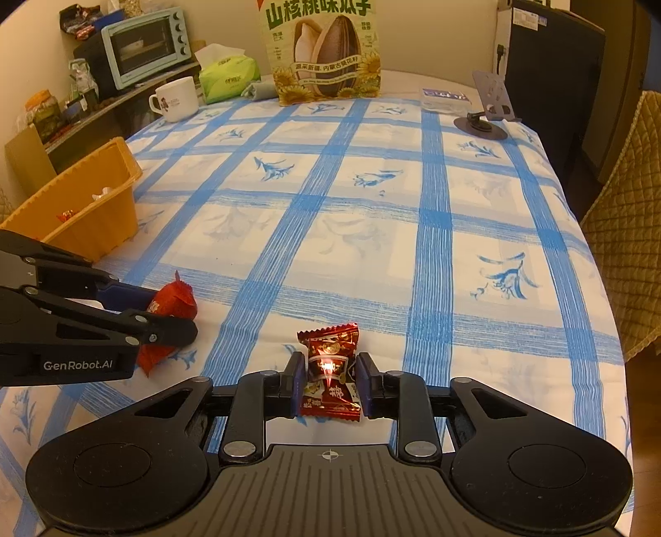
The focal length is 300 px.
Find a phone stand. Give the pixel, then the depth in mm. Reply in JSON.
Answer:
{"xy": [488, 108], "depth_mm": 335}

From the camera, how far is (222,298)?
210 millimetres

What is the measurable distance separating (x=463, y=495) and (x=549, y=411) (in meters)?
0.149

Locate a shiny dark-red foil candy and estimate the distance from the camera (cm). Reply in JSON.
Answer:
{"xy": [331, 368], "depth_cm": 13.7}

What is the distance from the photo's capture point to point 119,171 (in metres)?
0.333

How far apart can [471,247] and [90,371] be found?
0.256 metres

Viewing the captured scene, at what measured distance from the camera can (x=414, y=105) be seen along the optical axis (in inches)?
17.80

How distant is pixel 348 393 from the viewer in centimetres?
13.8

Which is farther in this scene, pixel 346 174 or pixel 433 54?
pixel 433 54

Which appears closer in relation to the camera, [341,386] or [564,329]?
[341,386]

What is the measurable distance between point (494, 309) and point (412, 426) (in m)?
0.154

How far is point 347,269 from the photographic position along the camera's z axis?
0.719ft

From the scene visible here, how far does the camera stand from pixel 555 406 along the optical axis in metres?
0.139

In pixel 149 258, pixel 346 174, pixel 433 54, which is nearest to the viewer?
pixel 149 258

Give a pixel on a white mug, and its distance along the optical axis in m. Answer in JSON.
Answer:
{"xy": [176, 99], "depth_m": 0.471}

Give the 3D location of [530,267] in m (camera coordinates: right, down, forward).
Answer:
(0.159, -0.015, 0.209)

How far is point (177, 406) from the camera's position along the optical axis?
0.249 feet

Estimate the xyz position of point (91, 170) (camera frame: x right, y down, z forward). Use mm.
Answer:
(-331, -160, 312)

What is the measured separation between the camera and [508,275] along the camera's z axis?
205 mm

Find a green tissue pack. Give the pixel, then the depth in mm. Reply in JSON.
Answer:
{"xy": [229, 77], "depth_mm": 535}

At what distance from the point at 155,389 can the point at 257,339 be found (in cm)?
7.6
